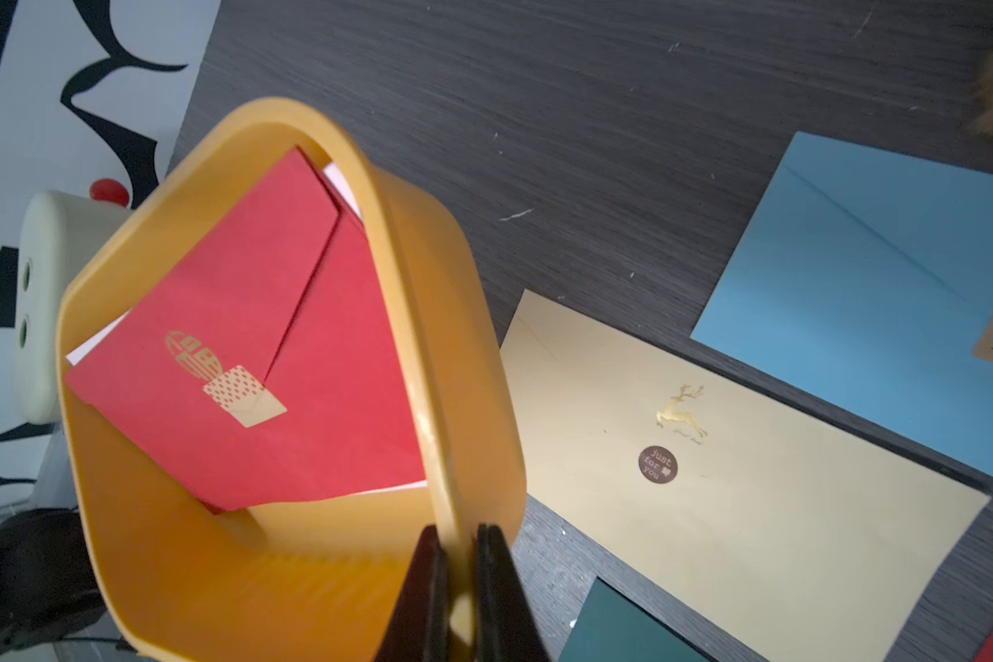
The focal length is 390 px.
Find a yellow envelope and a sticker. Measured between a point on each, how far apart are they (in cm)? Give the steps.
Yellow envelope: at (798, 531), depth: about 18.9 cm
Sticker: at (654, 461), depth: about 21.9 cm
Offset in the image plane: about 6.0 cm
Depth offset = 21.9 - 18.9 = 3.0 cm
Total distance = sqrt(offset in the image plane^2 + depth offset^2) = sqrt(6.0^2 + 3.0^2) = 6.7 cm
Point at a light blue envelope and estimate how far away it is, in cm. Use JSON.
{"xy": [886, 249], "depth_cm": 18.0}
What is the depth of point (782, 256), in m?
0.197
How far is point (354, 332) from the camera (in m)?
0.124
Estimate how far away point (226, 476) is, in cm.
18.9
